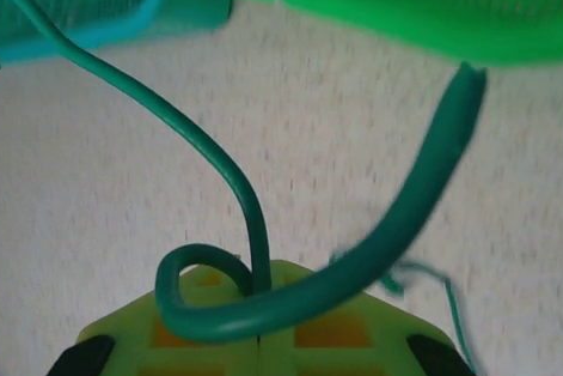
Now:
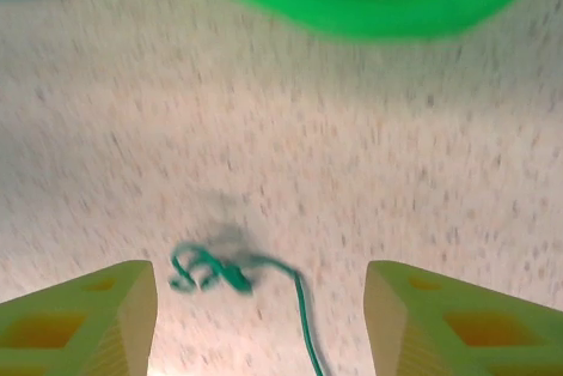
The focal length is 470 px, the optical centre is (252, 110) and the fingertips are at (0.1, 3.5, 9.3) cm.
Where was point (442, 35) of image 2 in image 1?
out of view
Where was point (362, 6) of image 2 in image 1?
[500, 33]
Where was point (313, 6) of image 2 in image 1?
[452, 36]
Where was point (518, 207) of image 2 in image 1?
out of view
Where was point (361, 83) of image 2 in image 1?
[502, 95]
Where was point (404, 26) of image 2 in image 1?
[544, 49]
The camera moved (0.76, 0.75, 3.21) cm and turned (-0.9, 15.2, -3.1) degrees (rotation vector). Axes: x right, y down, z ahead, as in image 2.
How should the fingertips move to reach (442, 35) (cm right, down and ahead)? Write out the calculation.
In image 1: out of view, so can't triangulate
Depth by eye ≈ 15.0 cm
Right of the camera = (x - centre x) × depth / focal length = (442 - 252) × 15.0 / 470 = 6.1 cm
Down from the camera = (y - centre y) × depth / focal length = (35 - 110) × 15.0 / 470 = -2.4 cm
From the fingertips = (right, down, depth) - fingertips = (6.1, -2.4, 15.0) - (0.1, 3.5, 9.3) = (6.0, -5.9, 5.7) cm
Between the fingers? no
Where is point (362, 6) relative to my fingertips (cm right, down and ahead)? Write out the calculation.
In image 1: (500, 33)
Lens distortion: small
With the camera's turn undone = (500, 33) rotated by (0.9, -15.2, 3.1) degrees = (361, 42)
Parallax in y = 42 - 6 = 36 px
Pixels from centre = 42 - 110 = -68 px
Depth = (focal length × move down - pixels from centre × move ahead) / parallax = (470 × 0.75 - (-68) × 3.21) / 36 = (352.5 - (-218.28)) / 36 = 570.78 / 36 = 15.9 cm
Right of the camera = (x - centre x) × depth / focal length = (362 - 252) × 15.9 / 470 = 3.7 cm
Down from the camera = (y - centre y) × depth / focal length = (6 - 110) × 15.9 / 470 = -3.5 cm
From the fingertips = (right, down, depth) - fingertips = (3.7, -3.5, 15.9) - (0.1, 3.5, 9.3) = (3.6, -7.0, 6.6) cm
Between the fingers? no
